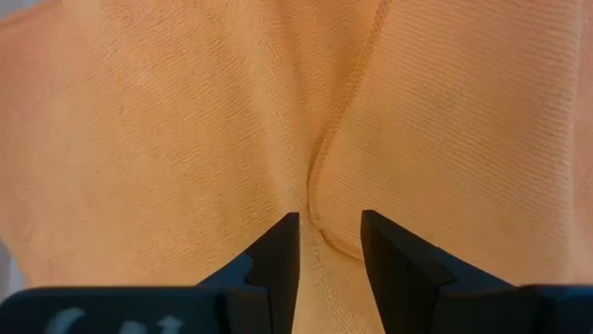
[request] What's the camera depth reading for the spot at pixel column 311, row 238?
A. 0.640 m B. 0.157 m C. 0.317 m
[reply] B.
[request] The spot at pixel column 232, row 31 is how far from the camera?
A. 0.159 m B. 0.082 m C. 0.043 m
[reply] A.
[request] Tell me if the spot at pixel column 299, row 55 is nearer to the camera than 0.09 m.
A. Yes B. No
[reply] B.
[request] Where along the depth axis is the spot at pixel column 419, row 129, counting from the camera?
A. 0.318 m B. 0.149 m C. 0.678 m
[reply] B.
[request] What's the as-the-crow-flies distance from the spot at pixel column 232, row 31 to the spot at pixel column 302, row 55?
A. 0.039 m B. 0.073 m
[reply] A.
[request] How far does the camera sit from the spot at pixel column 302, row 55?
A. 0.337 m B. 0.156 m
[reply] B.
